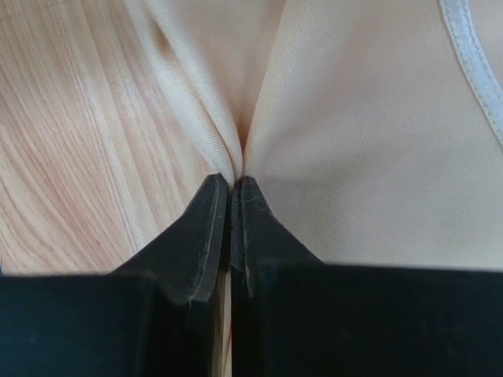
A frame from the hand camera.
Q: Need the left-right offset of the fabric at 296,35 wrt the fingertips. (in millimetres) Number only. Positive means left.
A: -22
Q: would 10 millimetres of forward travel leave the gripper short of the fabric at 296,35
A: yes
